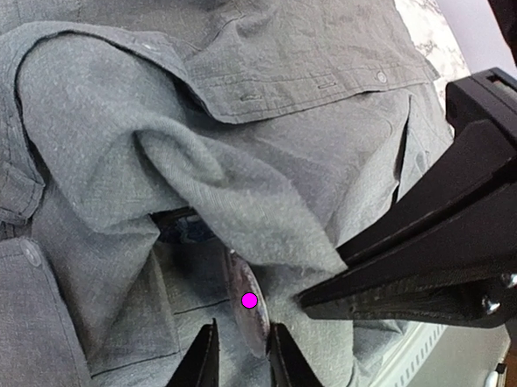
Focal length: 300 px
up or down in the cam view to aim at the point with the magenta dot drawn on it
Up.
